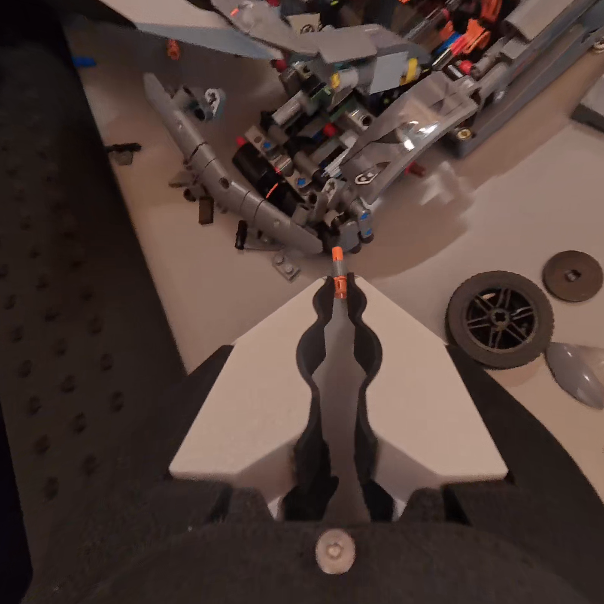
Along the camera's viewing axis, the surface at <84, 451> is 7 in out.
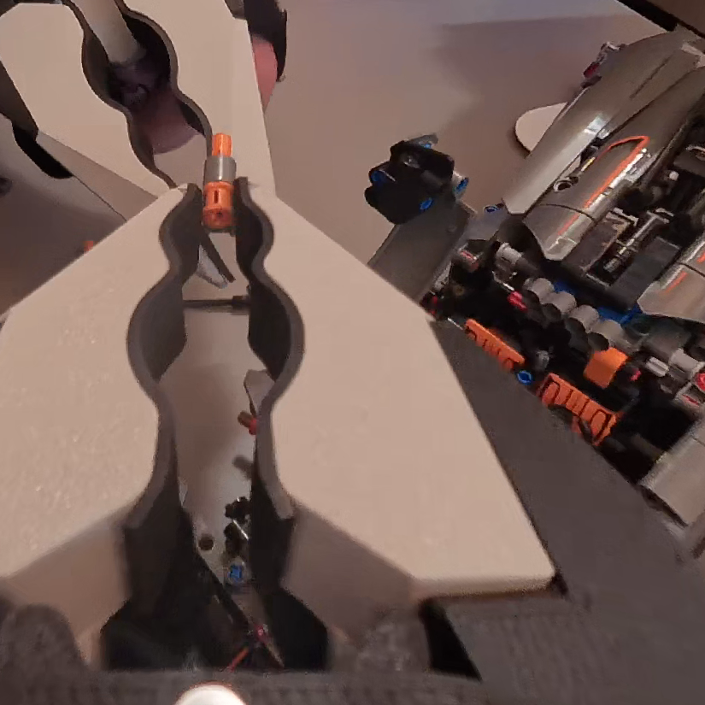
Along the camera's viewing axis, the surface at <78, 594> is 3 in out.
